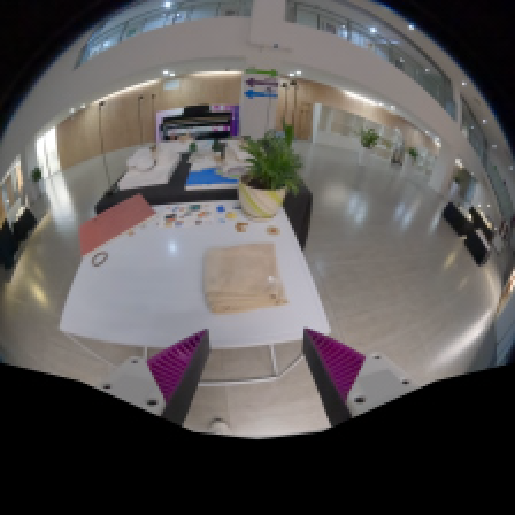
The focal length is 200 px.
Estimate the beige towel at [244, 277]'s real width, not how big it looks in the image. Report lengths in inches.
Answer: Looks like 7.8 in.
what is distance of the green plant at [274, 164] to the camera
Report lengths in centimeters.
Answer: It's about 61.0 cm away.
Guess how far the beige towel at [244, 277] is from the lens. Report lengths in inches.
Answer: Around 20.9 in.
